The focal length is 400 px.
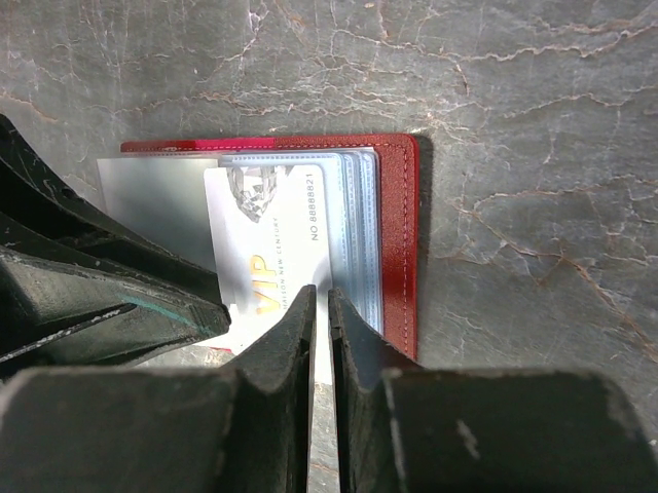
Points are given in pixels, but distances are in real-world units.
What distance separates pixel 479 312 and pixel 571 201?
0.046 m

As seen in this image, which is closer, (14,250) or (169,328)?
(14,250)

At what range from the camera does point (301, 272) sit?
15.6cm

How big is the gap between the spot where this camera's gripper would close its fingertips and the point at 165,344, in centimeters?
6.7

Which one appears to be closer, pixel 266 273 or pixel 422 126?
pixel 422 126

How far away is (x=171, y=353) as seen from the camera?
9.53 inches

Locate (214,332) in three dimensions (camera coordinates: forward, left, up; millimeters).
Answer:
(161, 45, -34)

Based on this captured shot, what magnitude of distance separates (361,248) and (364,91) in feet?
0.180

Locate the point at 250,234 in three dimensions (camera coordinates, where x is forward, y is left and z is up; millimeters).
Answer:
(162, 31, 5)

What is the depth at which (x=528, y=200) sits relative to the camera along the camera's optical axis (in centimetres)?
12.2

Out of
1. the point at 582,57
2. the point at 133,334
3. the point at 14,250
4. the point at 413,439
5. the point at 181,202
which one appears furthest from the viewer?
the point at 181,202

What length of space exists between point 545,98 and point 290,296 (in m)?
0.110

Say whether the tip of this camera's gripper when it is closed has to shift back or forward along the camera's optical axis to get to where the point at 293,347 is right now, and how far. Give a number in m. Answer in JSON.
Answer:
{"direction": "back", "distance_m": 0.060}

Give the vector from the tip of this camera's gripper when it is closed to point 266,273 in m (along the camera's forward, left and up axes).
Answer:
(0.015, 0.023, 0.007)

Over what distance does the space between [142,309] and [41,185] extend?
64 millimetres

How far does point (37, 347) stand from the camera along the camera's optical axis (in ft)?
0.486

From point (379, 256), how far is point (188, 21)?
0.134m

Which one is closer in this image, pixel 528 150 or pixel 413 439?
pixel 413 439

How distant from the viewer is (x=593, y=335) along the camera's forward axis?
4.77 inches

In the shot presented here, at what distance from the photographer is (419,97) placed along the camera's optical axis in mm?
131

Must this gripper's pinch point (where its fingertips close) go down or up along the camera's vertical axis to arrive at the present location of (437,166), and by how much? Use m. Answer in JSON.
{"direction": "up", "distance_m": 0.045}

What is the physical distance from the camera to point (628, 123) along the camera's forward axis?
0.345ft

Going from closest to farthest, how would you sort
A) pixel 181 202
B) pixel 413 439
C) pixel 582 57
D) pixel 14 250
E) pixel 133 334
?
pixel 413 439 → pixel 582 57 → pixel 14 250 → pixel 133 334 → pixel 181 202

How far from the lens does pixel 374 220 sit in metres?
0.139

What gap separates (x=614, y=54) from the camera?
0.103m

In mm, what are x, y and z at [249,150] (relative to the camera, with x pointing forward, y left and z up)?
(168, 33, 41)
